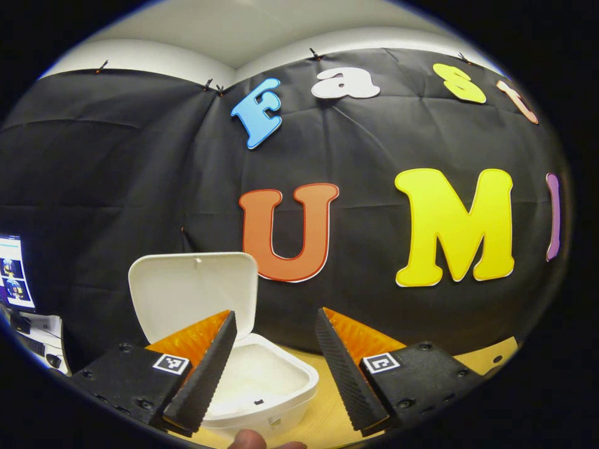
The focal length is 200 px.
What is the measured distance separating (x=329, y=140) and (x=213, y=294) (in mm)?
523

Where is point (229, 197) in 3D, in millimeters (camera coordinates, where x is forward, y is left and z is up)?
(653, 238, 106)

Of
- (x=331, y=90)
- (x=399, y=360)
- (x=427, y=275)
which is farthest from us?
(x=331, y=90)

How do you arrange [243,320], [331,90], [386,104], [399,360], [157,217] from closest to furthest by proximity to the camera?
1. [399,360]
2. [243,320]
3. [386,104]
4. [331,90]
5. [157,217]

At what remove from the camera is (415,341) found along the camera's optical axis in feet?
1.21

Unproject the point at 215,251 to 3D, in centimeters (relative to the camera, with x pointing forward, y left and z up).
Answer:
(62.9, 28.4, -10.2)

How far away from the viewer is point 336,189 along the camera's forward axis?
0.50m

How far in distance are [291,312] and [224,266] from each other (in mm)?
347

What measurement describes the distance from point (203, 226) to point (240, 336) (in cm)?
48.2

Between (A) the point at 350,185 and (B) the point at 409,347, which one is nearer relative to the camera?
(B) the point at 409,347

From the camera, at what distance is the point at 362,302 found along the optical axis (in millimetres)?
444

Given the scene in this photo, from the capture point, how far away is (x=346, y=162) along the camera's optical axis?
1.631 feet

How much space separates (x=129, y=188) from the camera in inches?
20.85

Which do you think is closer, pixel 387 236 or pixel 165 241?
pixel 387 236

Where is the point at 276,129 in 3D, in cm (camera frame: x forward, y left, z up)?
(60.7, 7.0, 36.9)

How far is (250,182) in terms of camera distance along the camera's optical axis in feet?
2.07

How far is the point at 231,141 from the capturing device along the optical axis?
2.279 feet

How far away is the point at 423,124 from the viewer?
40.1 cm

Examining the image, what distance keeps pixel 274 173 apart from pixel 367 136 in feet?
0.99

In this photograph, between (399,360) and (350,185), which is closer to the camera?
(399,360)

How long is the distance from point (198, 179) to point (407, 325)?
2.837 feet

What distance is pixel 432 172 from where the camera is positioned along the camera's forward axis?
38.8 cm

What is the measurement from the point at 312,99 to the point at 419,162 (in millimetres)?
423
